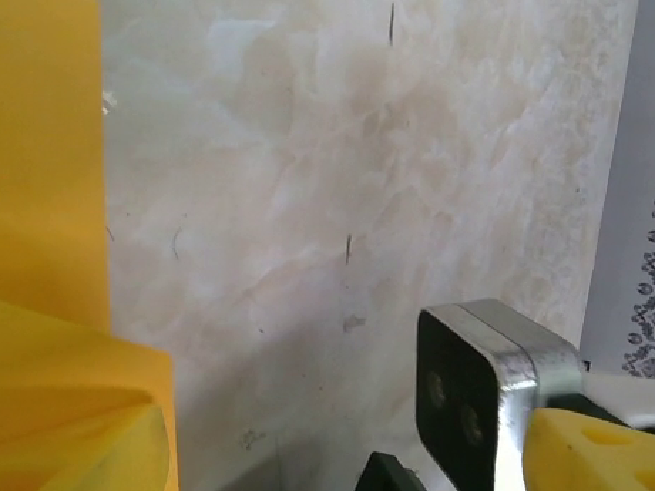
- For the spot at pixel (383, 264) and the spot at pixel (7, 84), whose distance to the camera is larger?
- The spot at pixel (383, 264)
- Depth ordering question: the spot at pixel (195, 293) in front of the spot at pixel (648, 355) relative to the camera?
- Yes
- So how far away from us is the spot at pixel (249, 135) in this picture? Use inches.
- About 5.4 inches
